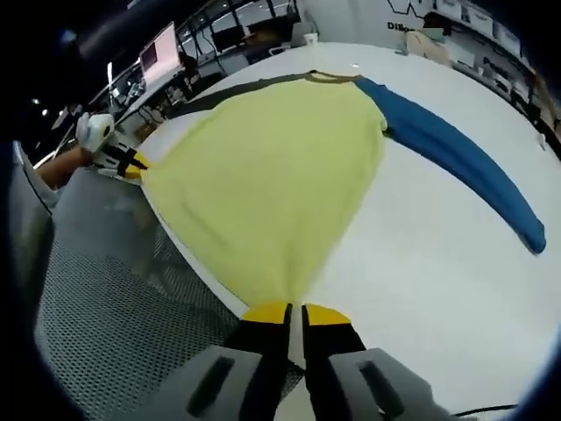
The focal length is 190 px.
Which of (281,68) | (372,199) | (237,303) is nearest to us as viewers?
(237,303)

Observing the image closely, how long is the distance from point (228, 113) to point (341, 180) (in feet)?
0.938

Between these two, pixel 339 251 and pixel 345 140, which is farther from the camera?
pixel 345 140

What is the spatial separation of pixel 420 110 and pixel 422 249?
9.87 inches

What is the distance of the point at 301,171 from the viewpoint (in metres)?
0.193

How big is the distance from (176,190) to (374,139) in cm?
27.5

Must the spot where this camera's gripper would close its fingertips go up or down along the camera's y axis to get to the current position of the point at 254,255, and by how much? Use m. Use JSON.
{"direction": "up", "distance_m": 0.023}

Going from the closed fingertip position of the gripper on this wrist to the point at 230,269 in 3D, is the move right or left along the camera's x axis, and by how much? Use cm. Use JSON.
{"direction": "left", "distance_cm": 6.3}

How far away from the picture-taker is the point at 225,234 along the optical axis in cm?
17.4

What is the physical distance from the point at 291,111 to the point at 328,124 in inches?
2.93

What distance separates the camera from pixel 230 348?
2.38 inches

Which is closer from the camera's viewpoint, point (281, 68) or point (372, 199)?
point (372, 199)

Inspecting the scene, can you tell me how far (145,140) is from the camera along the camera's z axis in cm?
44.4

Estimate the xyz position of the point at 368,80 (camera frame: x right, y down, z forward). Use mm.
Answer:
(169, -295, 286)

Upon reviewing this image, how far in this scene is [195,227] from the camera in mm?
188

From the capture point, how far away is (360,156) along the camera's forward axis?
0.608 feet

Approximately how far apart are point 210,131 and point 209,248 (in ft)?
0.791

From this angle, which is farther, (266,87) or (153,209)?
(266,87)

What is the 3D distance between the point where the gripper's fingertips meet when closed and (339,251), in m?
0.044

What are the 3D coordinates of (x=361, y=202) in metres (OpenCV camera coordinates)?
(0.066, -0.015, 0.160)

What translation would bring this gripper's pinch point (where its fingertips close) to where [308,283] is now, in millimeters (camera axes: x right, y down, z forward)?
(4, -5, 8)

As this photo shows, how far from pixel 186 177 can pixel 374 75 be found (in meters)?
0.471

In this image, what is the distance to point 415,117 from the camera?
0.205 meters

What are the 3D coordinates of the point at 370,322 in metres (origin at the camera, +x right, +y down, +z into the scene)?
(0.059, 0.076, 0.110)

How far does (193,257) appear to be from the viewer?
17.0 centimetres

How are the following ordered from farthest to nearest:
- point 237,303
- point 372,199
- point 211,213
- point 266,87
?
1. point 266,87
2. point 211,213
3. point 372,199
4. point 237,303

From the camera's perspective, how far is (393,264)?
12.7 cm
